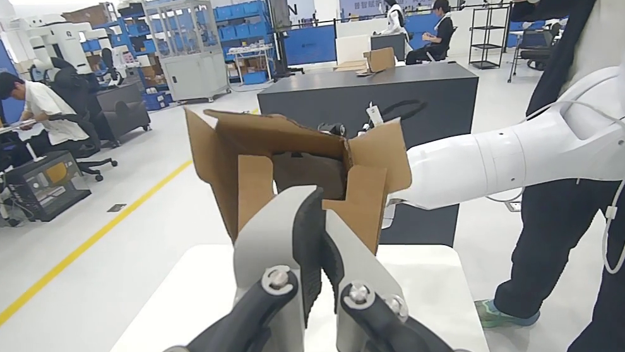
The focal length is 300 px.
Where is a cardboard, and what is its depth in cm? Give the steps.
Location: (375, 172)
Opposite edges: (198, 174), (406, 187)
Span in pixels = sqrt((406 - 198)^2 + (187 - 174)^2) = 208 px
Physical span: about 10.8 cm
Depth = focal length * physical span / span in pixels = 300 * 10.8 / 208 = 15.6 cm
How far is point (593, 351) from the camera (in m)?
0.788
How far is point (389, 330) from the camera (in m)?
0.076
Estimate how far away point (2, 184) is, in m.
2.260
